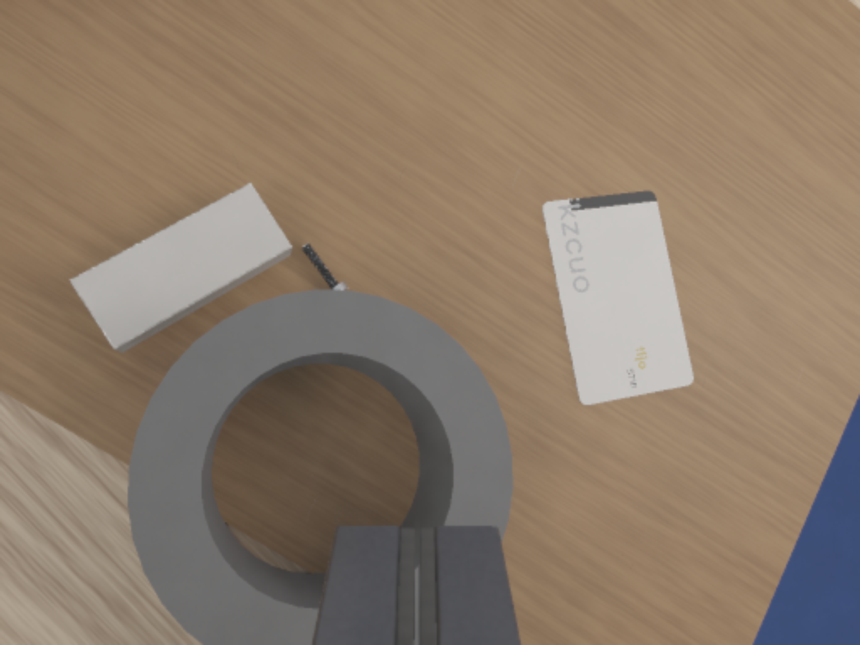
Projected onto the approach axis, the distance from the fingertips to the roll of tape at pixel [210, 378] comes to 10 cm.
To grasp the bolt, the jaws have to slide left.
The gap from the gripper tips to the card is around 22 cm.
